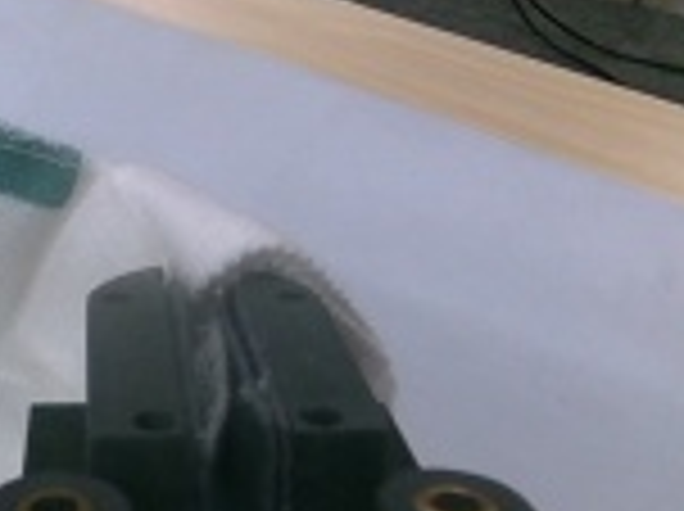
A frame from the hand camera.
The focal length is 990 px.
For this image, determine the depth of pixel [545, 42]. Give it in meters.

1.439 m

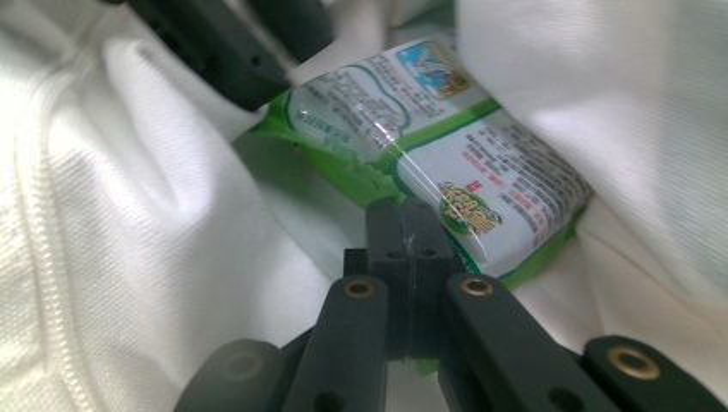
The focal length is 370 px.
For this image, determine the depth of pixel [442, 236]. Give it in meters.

0.082 m

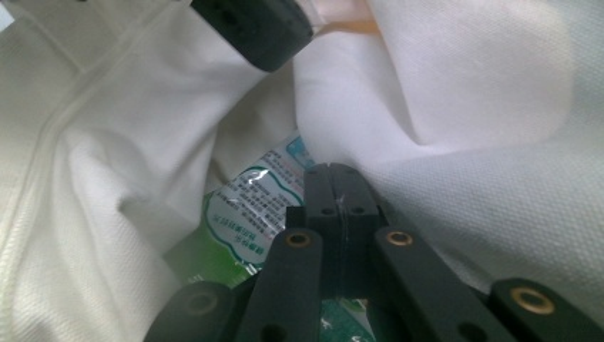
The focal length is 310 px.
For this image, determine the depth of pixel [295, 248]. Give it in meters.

0.066 m

